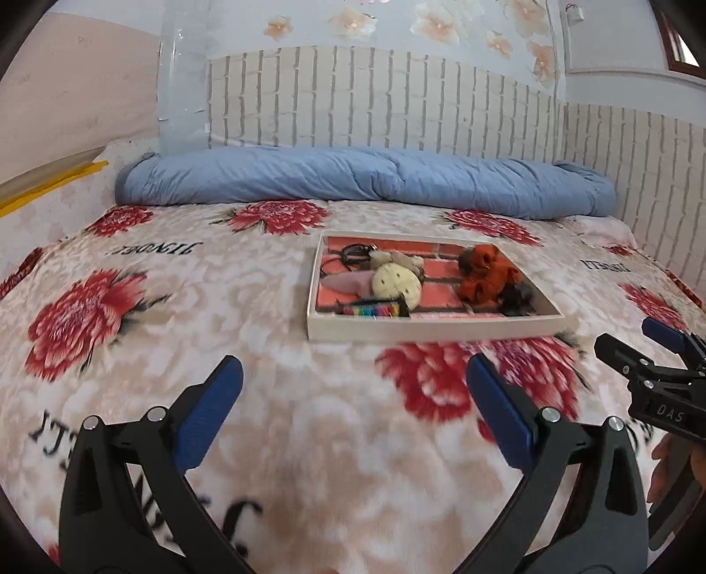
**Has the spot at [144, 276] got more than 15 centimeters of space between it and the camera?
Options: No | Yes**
Yes

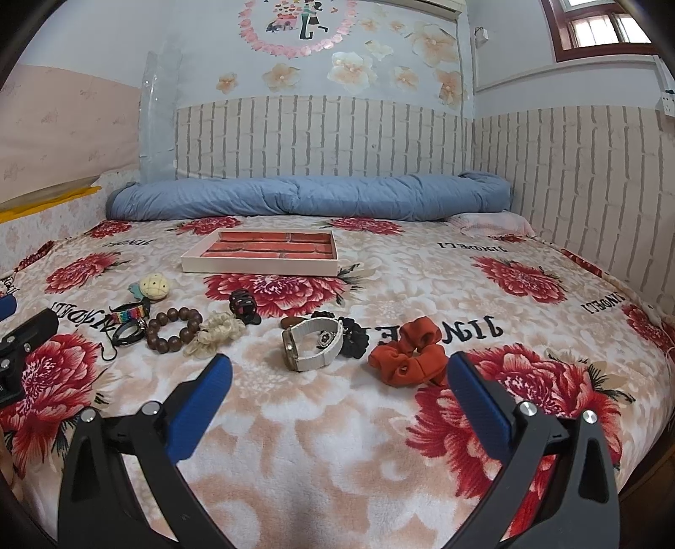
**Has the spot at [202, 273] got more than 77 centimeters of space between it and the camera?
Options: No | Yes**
No

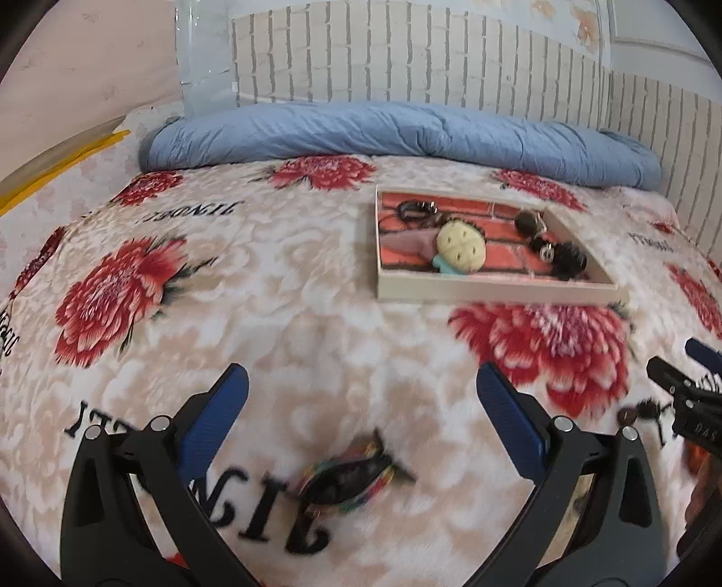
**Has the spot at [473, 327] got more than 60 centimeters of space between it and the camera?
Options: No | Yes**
No

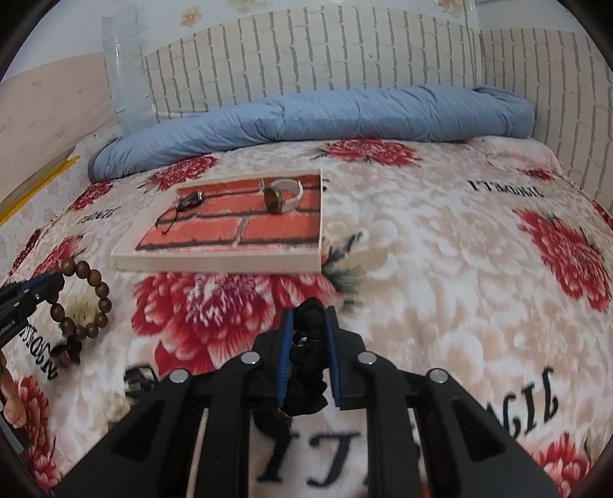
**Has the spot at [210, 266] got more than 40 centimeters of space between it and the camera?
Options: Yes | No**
No

